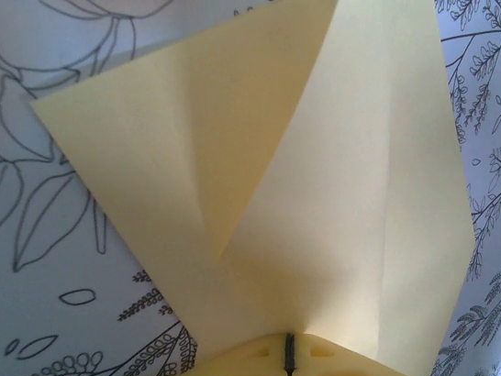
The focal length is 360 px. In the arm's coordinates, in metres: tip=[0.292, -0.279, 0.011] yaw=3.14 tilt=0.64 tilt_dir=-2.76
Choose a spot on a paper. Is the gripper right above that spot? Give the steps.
Paper: at (232, 150)
Where the gripper would land: (285, 349)
Gap right in the image ≈ -0.013 m
Gap up in the image ≈ 0.052 m
Image right, in the arm's axes = (cos(yaw), sin(yaw)) = (cos(3.14), sin(3.14)) = (-1.000, 0.002)
Image up, in the arm's axes = (-sin(yaw), cos(yaw)) = (-0.002, -1.000)
Move = gap right * image right + gap up * image up = -0.013 * (-1.000, 0.002) + 0.052 * (-0.002, -1.000) = (0.013, -0.052) m
New position = tip + move = (0.292, -0.279) + (0.013, -0.052) = (0.305, -0.331) m
Distance to move = sqrt(0.013^2 + (-0.052)^2) = 0.054 m
Lined up (within 0.02 m)? 0.054 >= 0.02, so no
